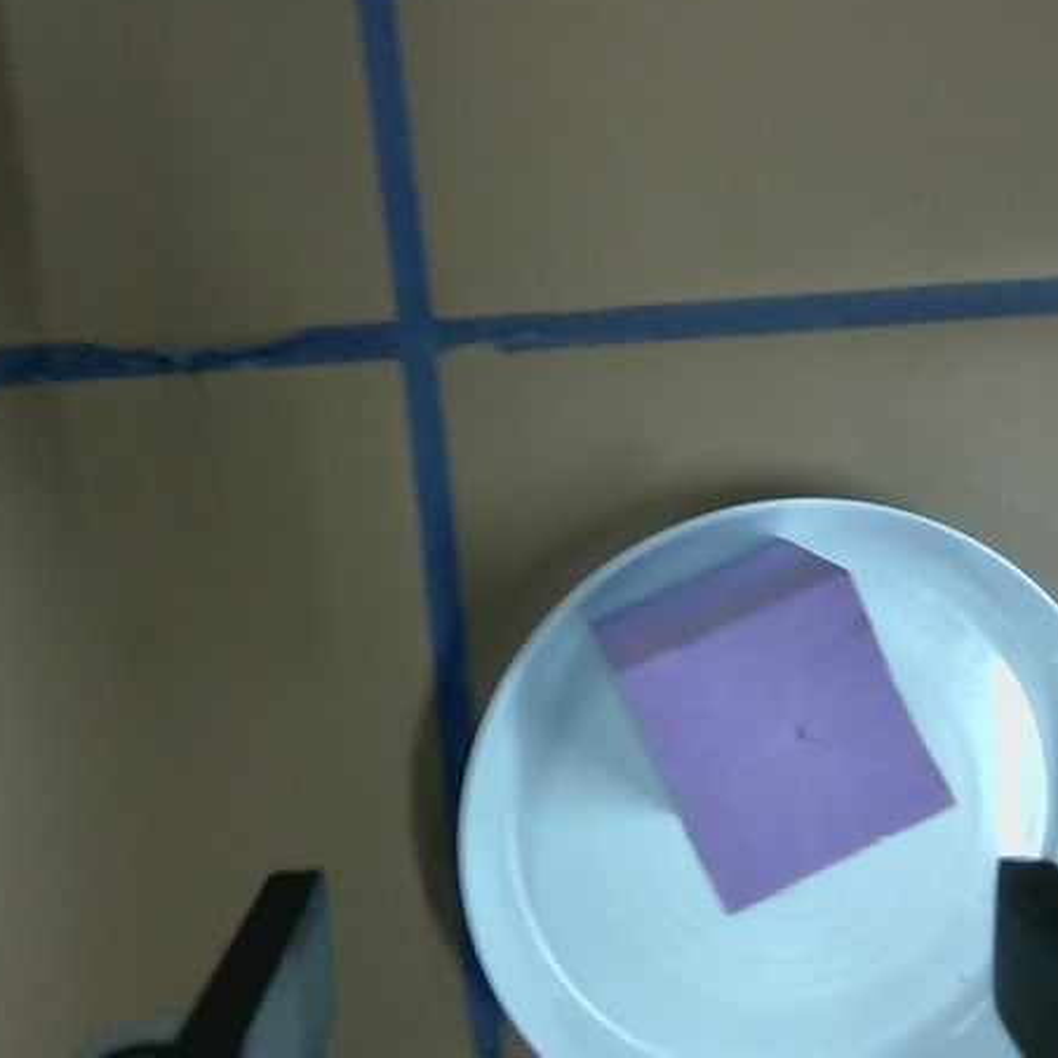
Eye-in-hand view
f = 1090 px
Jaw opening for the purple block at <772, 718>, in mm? 62 millimeters
